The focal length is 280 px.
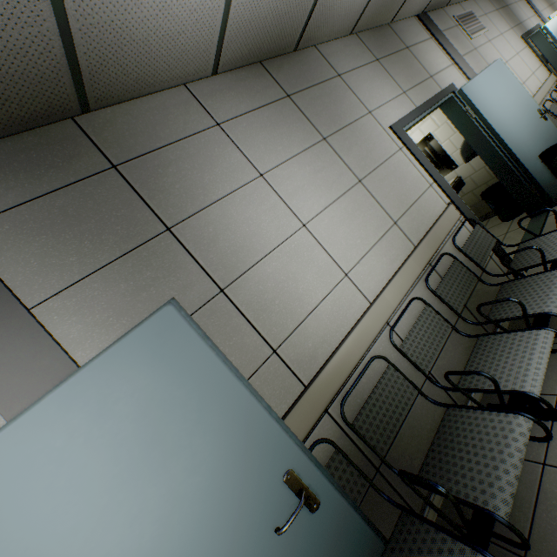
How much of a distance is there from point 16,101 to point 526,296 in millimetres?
3362

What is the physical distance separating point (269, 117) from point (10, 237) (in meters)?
1.90

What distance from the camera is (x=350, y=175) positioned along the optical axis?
245 centimetres

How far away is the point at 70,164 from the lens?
1564 mm

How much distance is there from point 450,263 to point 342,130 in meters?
1.61

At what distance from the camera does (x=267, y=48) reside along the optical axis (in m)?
2.34

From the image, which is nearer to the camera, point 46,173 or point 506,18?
point 46,173

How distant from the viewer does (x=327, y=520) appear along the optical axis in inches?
52.0

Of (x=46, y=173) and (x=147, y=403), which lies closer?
(x=147, y=403)

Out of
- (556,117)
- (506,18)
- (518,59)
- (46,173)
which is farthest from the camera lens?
(506,18)

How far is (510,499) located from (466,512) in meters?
0.66

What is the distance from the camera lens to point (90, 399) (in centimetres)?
114

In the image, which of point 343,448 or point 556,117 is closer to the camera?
point 343,448

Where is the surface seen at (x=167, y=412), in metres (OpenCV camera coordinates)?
(-0.49, 0.59, 1.22)

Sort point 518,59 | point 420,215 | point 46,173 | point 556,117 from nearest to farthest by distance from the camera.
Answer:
1. point 46,173
2. point 420,215
3. point 556,117
4. point 518,59

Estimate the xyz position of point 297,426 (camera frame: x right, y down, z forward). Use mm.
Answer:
(105, 834, 1564)

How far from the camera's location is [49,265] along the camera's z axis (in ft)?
4.53

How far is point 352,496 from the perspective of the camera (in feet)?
4.94

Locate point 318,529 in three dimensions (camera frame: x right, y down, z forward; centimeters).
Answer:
(19, 117, 130)

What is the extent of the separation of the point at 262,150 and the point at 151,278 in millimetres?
1287

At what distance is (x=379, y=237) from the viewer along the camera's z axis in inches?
92.6

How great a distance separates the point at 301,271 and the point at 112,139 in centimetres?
144

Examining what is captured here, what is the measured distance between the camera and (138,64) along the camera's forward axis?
166 centimetres
